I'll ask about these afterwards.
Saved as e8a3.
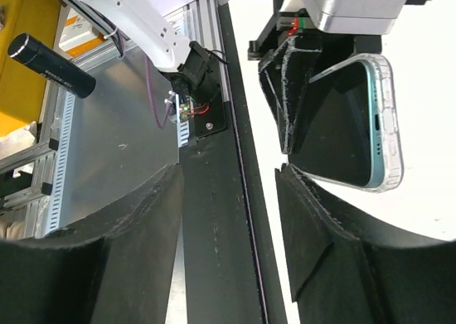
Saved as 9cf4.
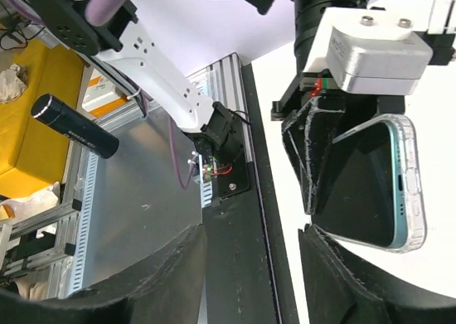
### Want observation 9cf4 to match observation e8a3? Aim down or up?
down

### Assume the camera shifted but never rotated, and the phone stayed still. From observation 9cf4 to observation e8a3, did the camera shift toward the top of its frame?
no

